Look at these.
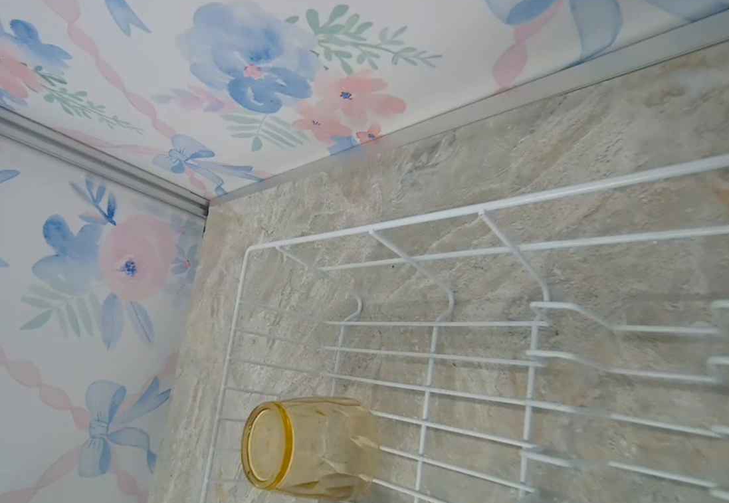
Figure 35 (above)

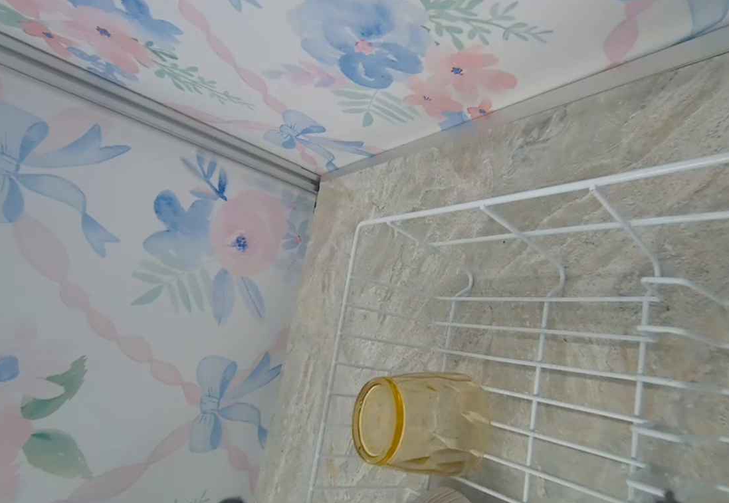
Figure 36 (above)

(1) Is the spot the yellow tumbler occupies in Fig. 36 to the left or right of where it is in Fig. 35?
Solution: Right.
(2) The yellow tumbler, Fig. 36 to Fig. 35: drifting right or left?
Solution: Left.
